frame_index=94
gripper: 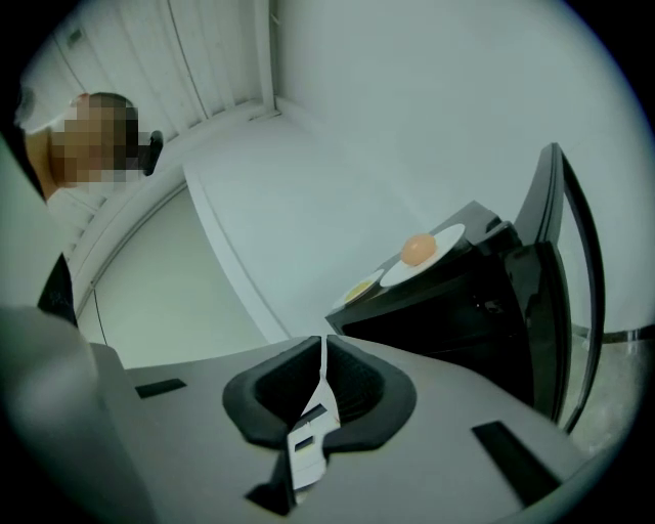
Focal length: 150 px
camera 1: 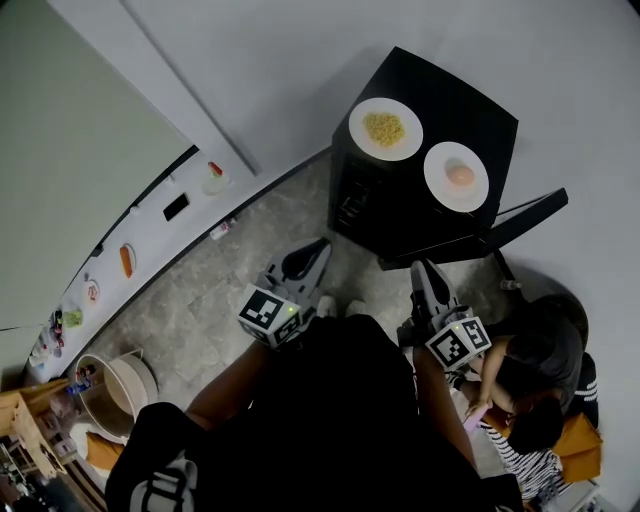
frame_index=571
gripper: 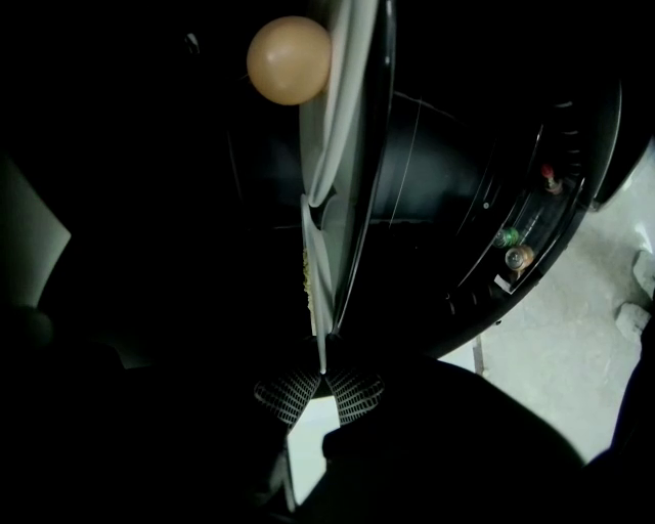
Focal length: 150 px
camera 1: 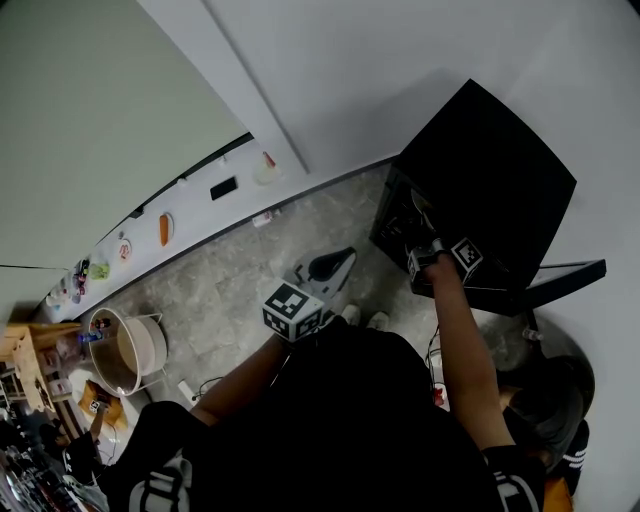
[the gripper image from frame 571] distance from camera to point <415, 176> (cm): 30.1
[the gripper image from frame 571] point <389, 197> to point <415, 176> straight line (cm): 7.7
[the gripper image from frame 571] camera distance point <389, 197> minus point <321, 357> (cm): 23.3
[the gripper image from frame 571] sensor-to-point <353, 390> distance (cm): 7.6
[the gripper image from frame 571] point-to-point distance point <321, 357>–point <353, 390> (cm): 3.1
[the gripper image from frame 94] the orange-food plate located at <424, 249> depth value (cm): 19.7
